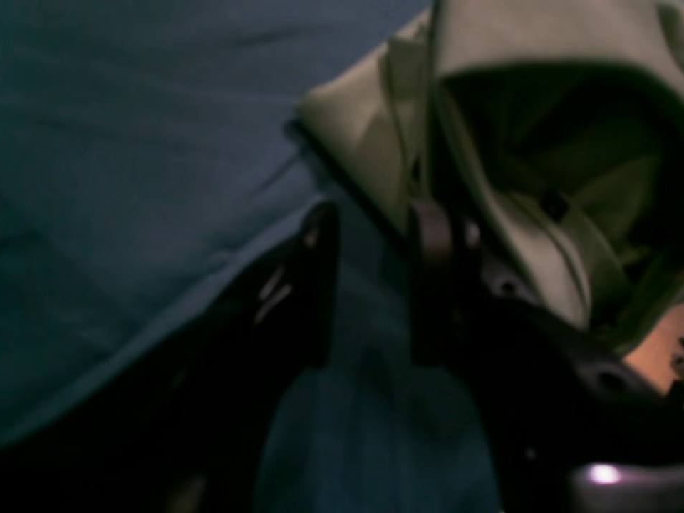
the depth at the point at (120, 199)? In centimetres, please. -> That's 13.0 cm.
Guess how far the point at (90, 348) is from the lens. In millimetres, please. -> 121 mm.
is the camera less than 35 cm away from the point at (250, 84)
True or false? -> true
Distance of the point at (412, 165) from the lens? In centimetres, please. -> Looks like 15.7 cm.
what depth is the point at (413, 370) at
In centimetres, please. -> Maybe 16.4 cm.
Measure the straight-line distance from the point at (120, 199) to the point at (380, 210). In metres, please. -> That's roughly 0.092 m.
